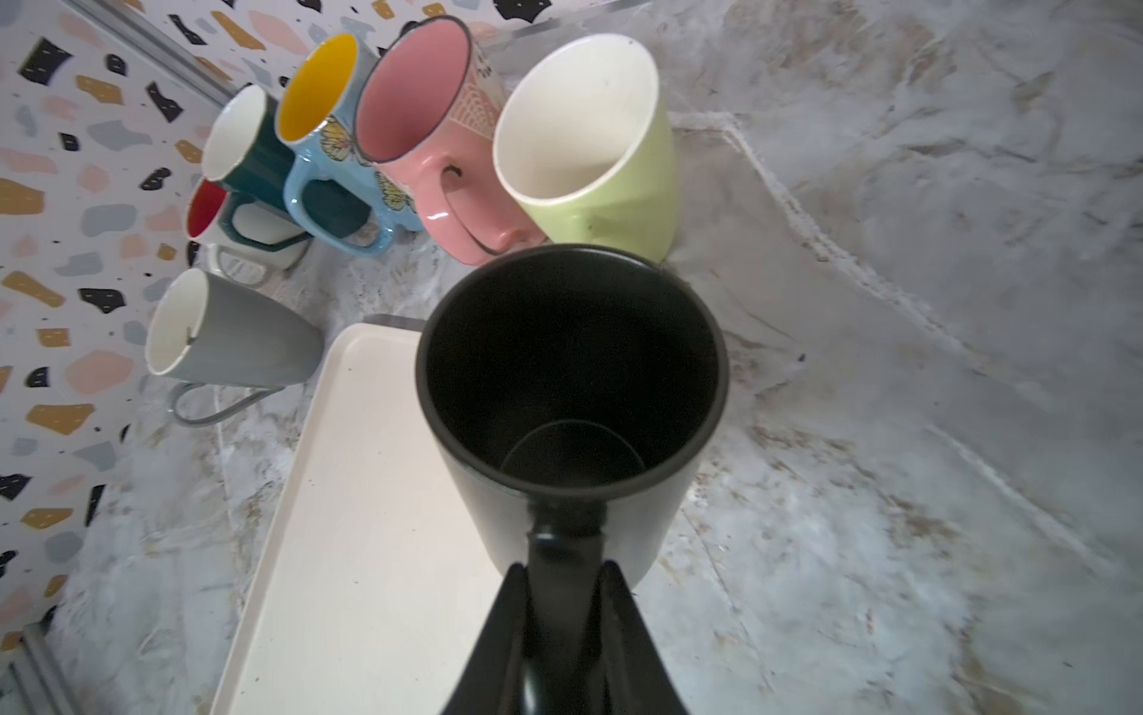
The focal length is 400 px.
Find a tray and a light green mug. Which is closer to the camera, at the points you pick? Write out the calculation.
Tray: at (375, 584), depth ≈ 28.8 cm
Light green mug: at (569, 145), depth ≈ 22.1 cm
Comparison: 22.1 < 28.8
Closer: light green mug
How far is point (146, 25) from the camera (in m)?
0.529
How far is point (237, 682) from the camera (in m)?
0.321
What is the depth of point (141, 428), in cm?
51.4
